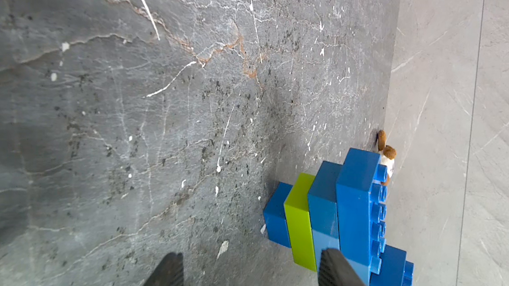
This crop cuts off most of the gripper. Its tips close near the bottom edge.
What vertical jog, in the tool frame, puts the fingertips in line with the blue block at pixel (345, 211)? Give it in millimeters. Down: 52 mm
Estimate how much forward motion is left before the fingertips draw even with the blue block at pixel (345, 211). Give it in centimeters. 7.4 cm
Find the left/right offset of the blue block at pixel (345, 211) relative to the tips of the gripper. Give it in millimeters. Right: 57 mm
